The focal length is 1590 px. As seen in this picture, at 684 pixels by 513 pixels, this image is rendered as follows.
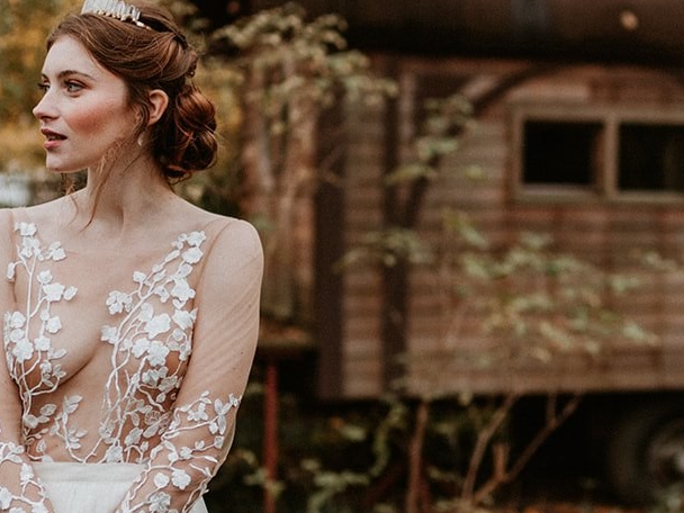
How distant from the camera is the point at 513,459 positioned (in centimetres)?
1230

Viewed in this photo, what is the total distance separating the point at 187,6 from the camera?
411 inches

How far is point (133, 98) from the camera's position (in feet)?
9.42

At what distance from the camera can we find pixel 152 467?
2.75 metres

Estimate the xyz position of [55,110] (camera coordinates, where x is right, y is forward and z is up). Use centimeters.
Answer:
(-49, 283, 25)

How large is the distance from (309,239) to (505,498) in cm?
261

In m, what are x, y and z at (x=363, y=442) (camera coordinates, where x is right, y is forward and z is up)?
(0.17, 12.13, -1.41)

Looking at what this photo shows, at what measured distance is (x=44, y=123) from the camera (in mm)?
2861

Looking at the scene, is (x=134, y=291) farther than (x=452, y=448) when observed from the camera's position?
No

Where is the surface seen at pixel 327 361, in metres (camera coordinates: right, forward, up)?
(-0.09, 10.46, -0.69)

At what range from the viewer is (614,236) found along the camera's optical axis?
11.2 metres

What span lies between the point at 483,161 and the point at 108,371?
27.1 feet

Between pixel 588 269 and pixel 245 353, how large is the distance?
282 inches

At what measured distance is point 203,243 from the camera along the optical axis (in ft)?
9.37

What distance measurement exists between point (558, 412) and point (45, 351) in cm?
922

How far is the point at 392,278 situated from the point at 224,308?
7841 millimetres

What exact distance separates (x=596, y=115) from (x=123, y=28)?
338 inches

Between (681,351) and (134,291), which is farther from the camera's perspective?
(681,351)

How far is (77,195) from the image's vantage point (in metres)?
2.91

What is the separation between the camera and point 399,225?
34.9 ft

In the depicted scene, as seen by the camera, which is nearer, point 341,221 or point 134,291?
point 134,291
